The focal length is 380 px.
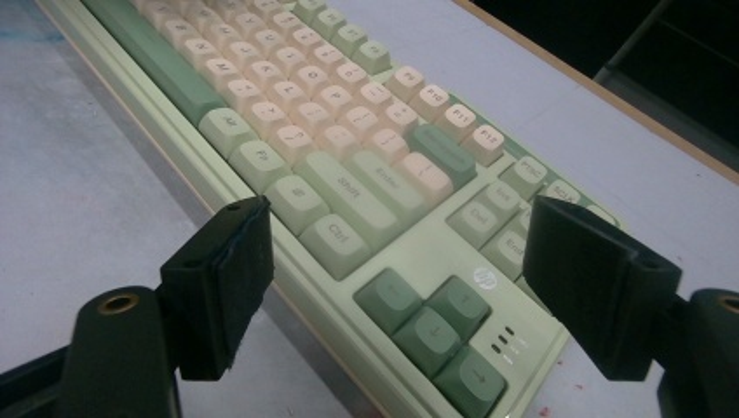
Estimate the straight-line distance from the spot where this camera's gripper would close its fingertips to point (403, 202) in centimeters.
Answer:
4.7

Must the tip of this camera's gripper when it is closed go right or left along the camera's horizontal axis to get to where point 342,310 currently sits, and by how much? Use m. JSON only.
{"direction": "left", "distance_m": 0.018}

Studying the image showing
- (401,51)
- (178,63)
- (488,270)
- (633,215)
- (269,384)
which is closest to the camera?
(269,384)

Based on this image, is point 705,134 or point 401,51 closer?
point 401,51

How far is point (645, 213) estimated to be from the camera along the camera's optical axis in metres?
0.266

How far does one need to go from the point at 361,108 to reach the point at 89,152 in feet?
0.409

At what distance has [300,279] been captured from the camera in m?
0.135

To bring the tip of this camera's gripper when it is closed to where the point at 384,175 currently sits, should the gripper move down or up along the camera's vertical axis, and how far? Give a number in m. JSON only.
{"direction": "up", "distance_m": 0.021}

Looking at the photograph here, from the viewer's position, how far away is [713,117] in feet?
4.129

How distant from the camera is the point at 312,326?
13.8cm

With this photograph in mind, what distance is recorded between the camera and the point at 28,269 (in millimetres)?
129

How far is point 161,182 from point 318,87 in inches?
3.45

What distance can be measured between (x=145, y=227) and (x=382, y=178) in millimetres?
98

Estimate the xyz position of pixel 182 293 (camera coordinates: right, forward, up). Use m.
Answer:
(-0.033, 0.066, -0.015)

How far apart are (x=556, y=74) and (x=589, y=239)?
1.213 feet

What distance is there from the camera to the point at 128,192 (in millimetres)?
159

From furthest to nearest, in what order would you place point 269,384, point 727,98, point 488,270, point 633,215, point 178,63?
point 727,98 > point 633,215 > point 178,63 > point 488,270 > point 269,384

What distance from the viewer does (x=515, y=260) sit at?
0.155 m

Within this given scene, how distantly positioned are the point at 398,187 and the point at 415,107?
0.213 feet

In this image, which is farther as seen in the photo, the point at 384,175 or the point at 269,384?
the point at 384,175

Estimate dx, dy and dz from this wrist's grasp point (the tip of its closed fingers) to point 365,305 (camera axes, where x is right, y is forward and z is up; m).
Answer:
(-0.010, 0.019, -0.027)

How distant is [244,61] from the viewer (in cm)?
19.3

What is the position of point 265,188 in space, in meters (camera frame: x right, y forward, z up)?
(-0.041, 0.151, 0.008)

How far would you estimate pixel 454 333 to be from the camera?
0.416ft

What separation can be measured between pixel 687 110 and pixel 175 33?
64.97 inches

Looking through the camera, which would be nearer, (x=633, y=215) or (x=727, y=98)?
(x=633, y=215)

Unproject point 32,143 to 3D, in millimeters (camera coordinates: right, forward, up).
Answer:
(-144, 161, 28)
